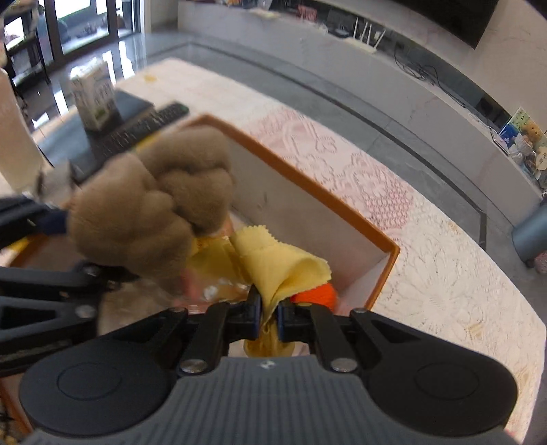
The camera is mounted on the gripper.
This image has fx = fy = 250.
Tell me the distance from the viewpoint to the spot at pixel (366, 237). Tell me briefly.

19.0 cm, roughly.

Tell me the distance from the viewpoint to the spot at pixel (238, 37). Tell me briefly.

147.6 cm, roughly.

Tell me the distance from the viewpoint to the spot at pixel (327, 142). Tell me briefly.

40.5 cm, roughly.

